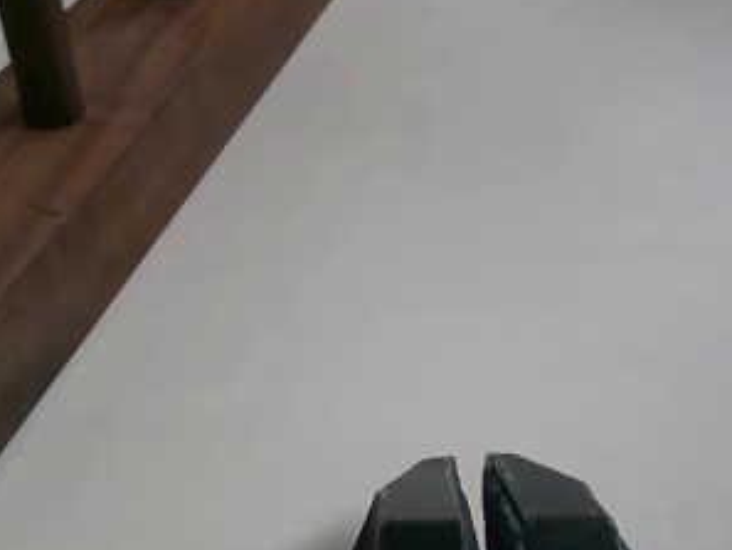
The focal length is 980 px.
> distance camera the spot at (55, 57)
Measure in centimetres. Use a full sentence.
From where the picture was taken, the spot at (55, 57) is about 12.8 centimetres away.
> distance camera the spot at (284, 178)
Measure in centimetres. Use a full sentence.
From where the picture was taken, the spot at (284, 178) is about 15.8 centimetres away.
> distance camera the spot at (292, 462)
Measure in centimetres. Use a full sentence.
From where the picture was taken, the spot at (292, 462) is about 11.7 centimetres away.
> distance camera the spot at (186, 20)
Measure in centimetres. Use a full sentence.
From where the picture was taken, the spot at (186, 20) is about 15.5 centimetres away.
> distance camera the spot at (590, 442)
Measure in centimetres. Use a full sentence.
From where the picture was taken, the spot at (590, 442) is about 12.1 centimetres away.
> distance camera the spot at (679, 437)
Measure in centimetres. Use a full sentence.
From where the picture was taken, the spot at (679, 437) is about 12.3 centimetres away.
